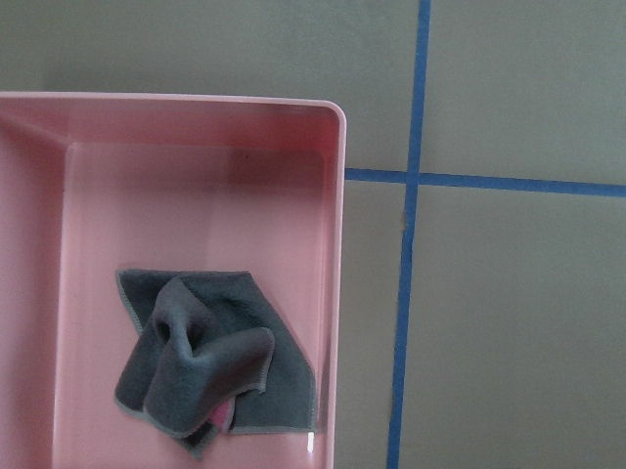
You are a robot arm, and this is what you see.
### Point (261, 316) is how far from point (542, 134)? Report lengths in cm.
28.4 cm.

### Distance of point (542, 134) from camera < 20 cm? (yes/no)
No.

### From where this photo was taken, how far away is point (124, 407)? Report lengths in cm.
37.2 cm.

